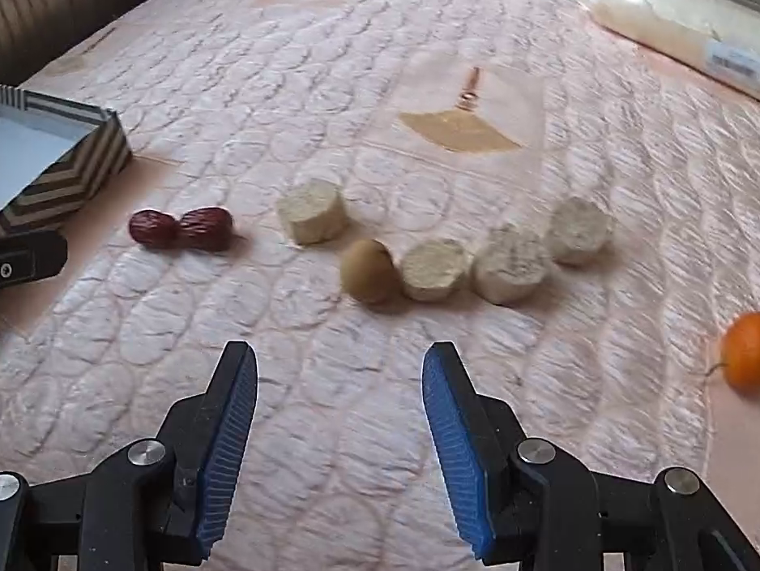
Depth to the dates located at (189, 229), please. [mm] Roughly 229 mm.
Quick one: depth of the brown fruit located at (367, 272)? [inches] The depth is 7.7 in.
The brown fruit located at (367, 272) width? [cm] 2.2 cm
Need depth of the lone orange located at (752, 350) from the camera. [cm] Somewhere near 13.7 cm.
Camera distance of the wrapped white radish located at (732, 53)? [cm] Somewhere near 27.8 cm.
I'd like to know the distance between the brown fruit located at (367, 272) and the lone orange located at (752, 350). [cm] About 16.2 cm, straight-line.
